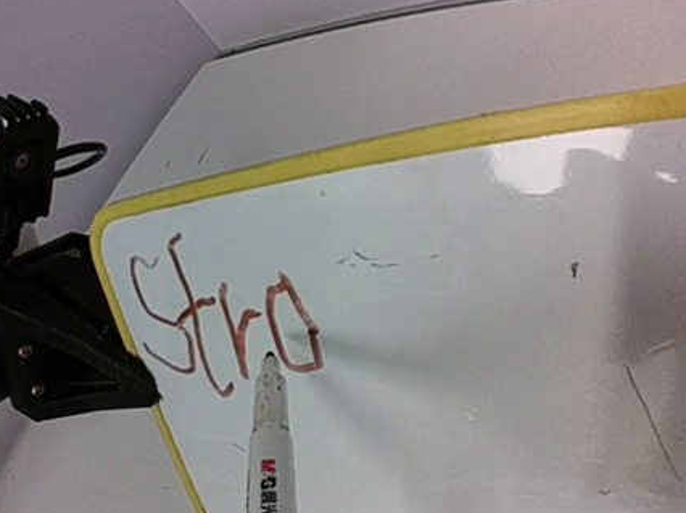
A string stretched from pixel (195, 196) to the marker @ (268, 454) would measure 7.6cm.
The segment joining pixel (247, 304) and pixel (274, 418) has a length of 4.3cm.
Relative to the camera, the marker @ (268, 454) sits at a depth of 11.5cm.
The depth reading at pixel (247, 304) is 15.9cm.
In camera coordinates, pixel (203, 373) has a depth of 18.2cm.
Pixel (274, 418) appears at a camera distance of 12.6cm.
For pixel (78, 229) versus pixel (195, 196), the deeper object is pixel (78, 229).
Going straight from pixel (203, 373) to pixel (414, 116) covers 32.5cm.
